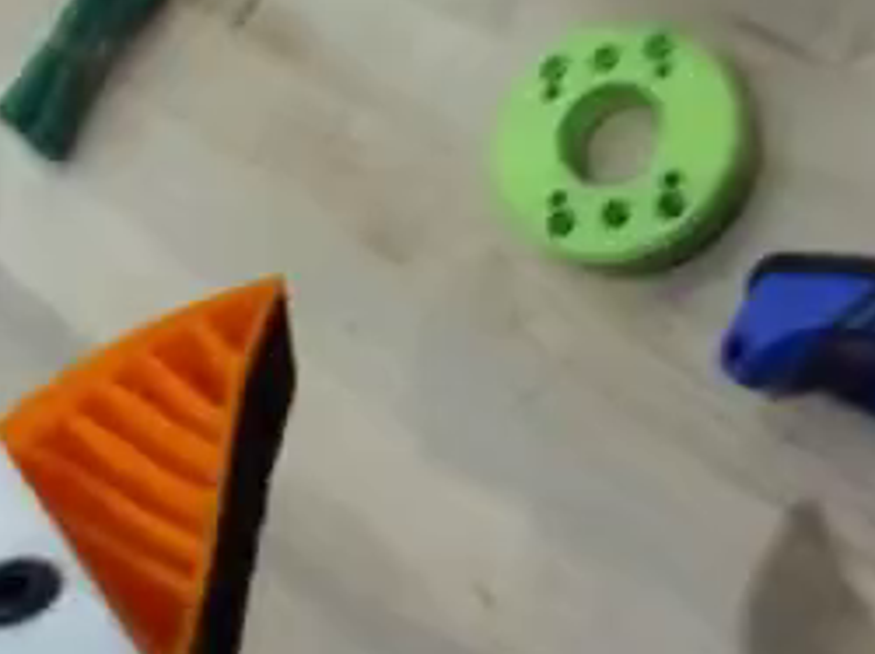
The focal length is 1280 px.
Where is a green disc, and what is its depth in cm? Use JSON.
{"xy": [631, 225], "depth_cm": 41.2}
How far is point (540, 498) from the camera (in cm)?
41.7
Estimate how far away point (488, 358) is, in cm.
43.9
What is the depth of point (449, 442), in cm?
43.5
